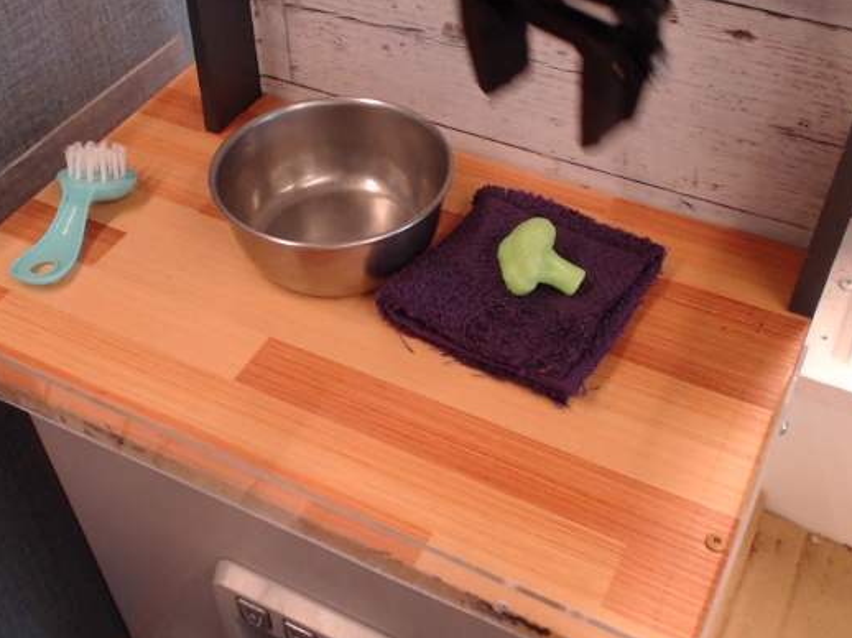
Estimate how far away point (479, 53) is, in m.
0.414
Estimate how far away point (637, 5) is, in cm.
34.4
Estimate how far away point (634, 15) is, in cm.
34.5
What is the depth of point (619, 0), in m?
0.347
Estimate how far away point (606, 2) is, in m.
0.350
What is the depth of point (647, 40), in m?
0.354
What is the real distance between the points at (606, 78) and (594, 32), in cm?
1.9
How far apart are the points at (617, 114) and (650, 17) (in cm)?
5.8
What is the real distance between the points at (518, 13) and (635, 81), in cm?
5.3
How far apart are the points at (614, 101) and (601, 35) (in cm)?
3.7
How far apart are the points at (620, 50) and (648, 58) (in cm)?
1.0
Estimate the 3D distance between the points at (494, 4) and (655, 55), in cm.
7.7
